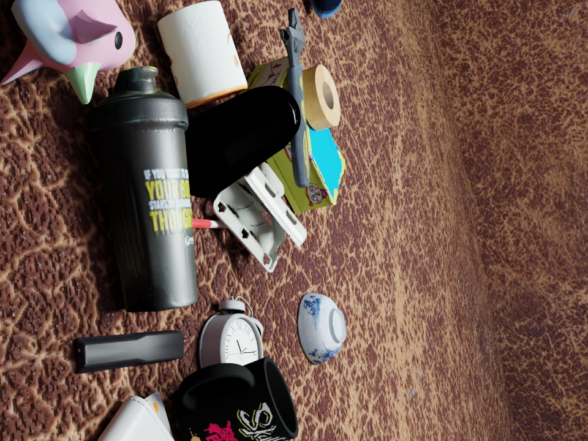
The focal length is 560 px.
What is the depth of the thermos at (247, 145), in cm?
67.3
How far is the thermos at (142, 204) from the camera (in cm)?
54.1
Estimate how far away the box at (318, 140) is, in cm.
87.7
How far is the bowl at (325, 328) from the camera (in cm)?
88.1
